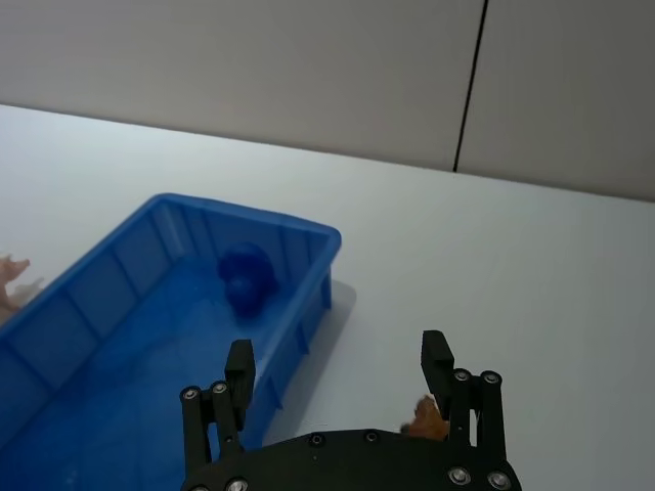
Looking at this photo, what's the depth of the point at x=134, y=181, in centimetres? 51.6
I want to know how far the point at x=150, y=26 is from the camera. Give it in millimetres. 524
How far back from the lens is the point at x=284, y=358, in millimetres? 267
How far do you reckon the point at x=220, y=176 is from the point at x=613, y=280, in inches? 17.2
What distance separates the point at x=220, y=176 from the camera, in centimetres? 51.2
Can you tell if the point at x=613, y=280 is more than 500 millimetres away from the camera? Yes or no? No
